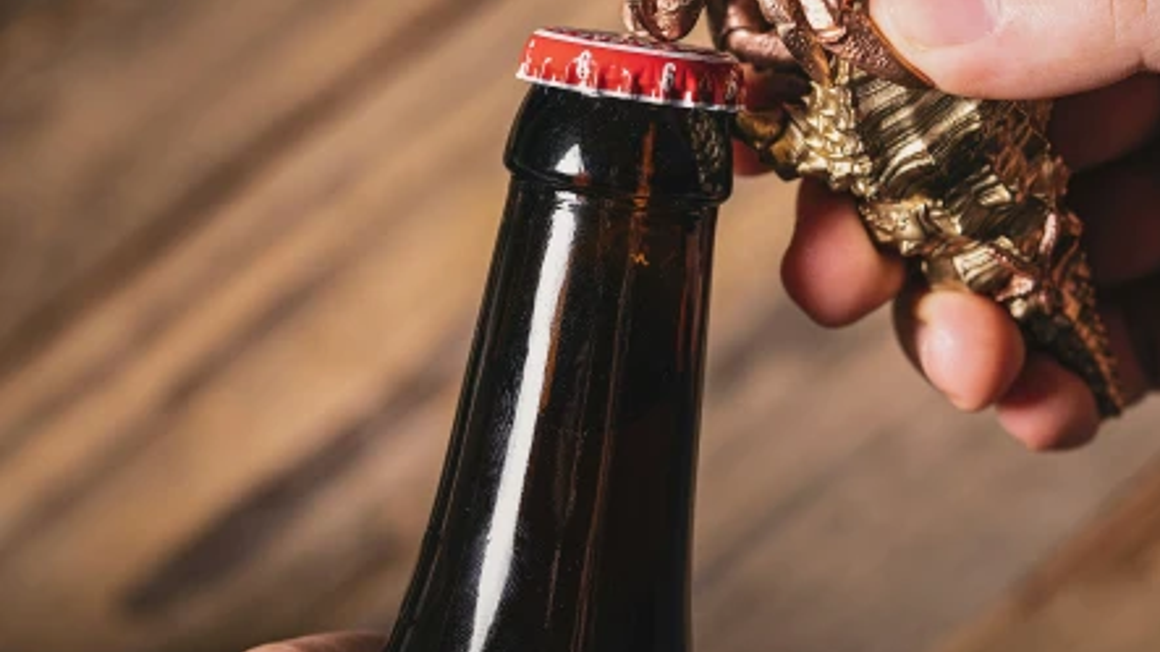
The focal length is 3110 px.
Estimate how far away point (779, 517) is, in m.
0.58
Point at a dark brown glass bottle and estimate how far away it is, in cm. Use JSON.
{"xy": [564, 574], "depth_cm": 45.3}
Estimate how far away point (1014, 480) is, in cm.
59.1
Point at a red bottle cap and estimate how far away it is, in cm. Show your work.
Position in the image: (632, 69)
Edges: (525, 53), (739, 85)
Apparent size = sqrt((739 - 525)^2 + (85 - 53)^2) = 216 px
Real size ≈ 3.0 cm
Depth = focal length * real size / apparent size = 3110 * 3.0 / 216 = 43.2 cm
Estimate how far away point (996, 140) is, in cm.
45.4
